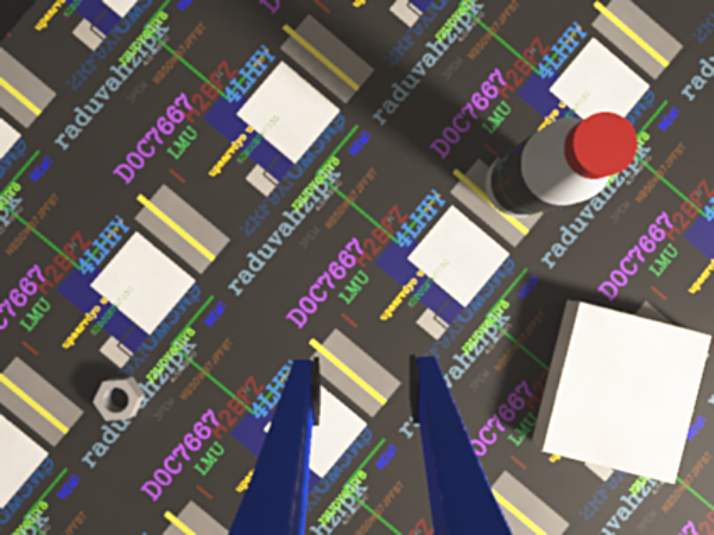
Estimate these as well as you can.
> Which is nearer to the camera, would you say: the nut @ (110, 407) or the bottle @ (561, 163)?
It looks like the bottle is nearer.
> For the log: distance between the bottle @ (561, 163) and the nut @ (110, 407), in inches? No need to be exact.
Straight line: 13 inches.
> Depth to the surface at (155, 520), please. Give it in inches. No need to be exact.
Around 17 inches.
> Tell me the distance between the camera and the box @ (621, 390). Give it in inches. No need to be exact.
Roughly 16 inches from the viewpoint.
